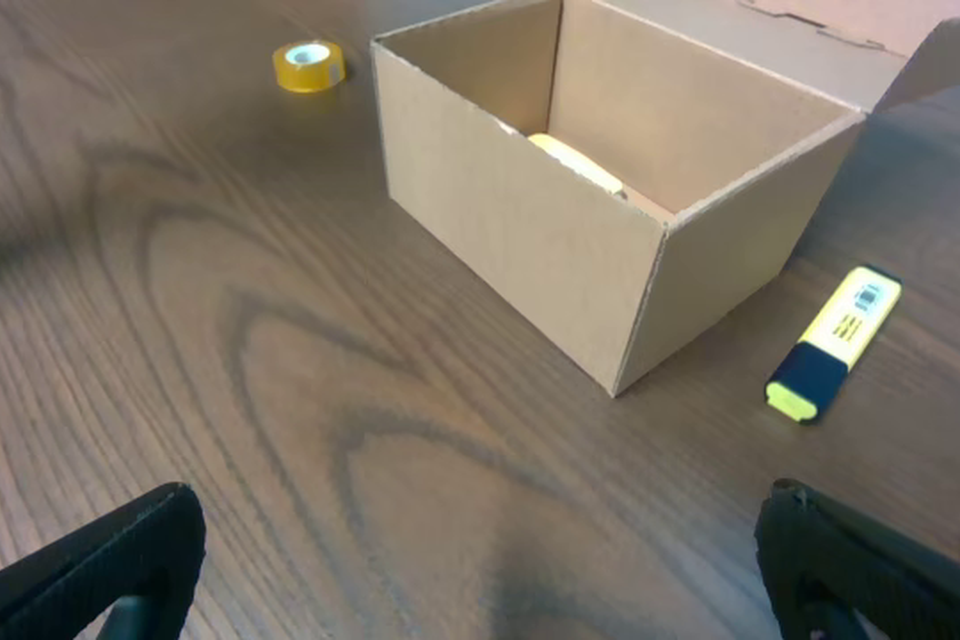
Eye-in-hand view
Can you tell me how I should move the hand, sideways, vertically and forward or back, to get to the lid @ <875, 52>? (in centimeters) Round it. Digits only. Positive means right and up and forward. 21, 7, 26
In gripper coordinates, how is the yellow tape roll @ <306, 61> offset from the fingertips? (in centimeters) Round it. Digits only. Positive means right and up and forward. -13, 7, 42
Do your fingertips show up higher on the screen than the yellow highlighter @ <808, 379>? no
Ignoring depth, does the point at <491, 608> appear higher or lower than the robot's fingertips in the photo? lower
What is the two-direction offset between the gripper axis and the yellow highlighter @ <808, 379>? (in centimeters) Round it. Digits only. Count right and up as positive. 15, -6
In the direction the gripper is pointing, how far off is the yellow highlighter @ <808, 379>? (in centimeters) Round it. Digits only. 15
